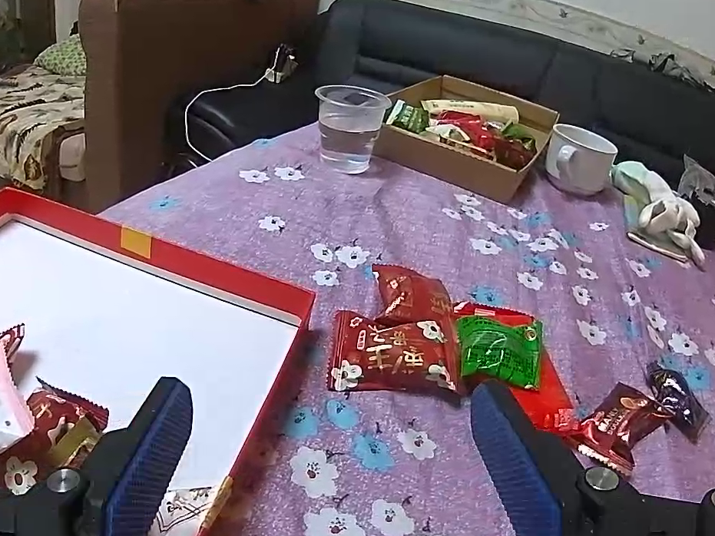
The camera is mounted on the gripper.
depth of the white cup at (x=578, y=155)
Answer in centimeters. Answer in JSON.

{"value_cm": 46.2}

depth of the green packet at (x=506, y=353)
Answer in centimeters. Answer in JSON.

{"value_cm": 24.3}

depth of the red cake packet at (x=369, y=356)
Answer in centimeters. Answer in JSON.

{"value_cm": 25.0}

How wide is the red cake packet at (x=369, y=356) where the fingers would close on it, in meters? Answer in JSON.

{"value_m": 0.035}

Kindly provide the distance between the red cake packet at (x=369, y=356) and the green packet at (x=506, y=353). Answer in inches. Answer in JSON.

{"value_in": 3.0}

